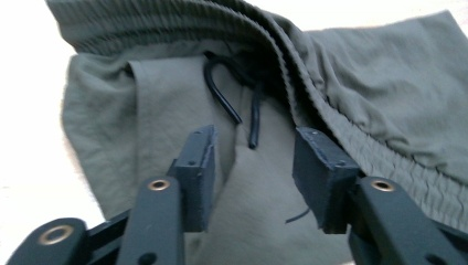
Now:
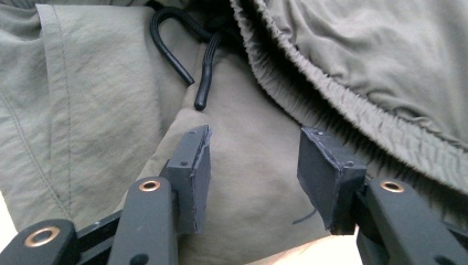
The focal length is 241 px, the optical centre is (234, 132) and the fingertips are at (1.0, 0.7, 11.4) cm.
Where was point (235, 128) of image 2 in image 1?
[278, 164]
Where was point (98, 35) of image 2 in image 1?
[173, 86]
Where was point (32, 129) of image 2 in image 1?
[120, 160]
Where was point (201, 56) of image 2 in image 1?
[247, 99]
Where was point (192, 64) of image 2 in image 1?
[237, 104]
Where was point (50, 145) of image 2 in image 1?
[136, 174]
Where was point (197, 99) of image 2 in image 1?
[250, 140]
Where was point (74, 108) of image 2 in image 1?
[154, 145]
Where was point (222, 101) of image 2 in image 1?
[267, 140]
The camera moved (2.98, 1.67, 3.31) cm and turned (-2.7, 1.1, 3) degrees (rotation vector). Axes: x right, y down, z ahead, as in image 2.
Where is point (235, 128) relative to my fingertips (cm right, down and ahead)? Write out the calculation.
Match in image 1: (278, 164)
Lens distortion: small
With the camera's turn undone = (278, 164) rotated by (2.7, -1.1, -3) degrees = (274, 150)
Disparity in x = 274 - 235 = 39 px
Pixels from centre = 274 - 234 = 40 px
Depth = (focal length * move right - pixels from centre * move ahead) / disparity = (241 * 2.98 - 40 * 3.31) / 39 = (718.18 - 132.4) / 39 = 585.78 / 39 = 15.0 cm
Right of the camera = (x - centre x) * depth / focal length = (235 - 234) * 15.0 / 241 = 0.1 cm
Down from the camera = (y - centre y) * depth / focal length = (128 - 132) * 15.0 / 241 = -0.2 cm
Offset = (right, down, depth) - fingertips = (0.1, -0.2, 15.0) - (1.0, 0.7, 11.4) = (-0.9, -0.9, 3.6) cm
Would the fingertips close on that exact spot? no
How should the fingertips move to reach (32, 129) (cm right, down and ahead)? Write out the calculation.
Match in image 1: (120, 160)
Lens distortion: small
With the camera's turn undone = (120, 160) rotated by (2.7, -1.1, -3) degrees = (116, 155)
Disparity in x = 116 - 32 = 84 px
Pixels from centre = 116 - 234 = -118 px
Depth = (focal length * move right - pixels from centre * move ahead) / disparity = (241 * 2.98 - (-118) * 3.31) / 84 = (718.18 - (-390.58)) / 84 = 1108.76 / 84 = 13.2 cm
Right of the camera = (x - centre x) * depth / focal length = (32 - 234) * 13.2 / 241 = -11.1 cm
Down from the camera = (y - centre y) * depth / focal length = (129 - 132) * 13.2 / 241 = -0.2 cm
Offset = (right, down, depth) - fingertips = (-11.1, -0.2, 13.2) - (1.0, 0.7, 11.4) = (-12.1, -0.9, 1.8) cm
Would the fingertips close on that exact spot? no
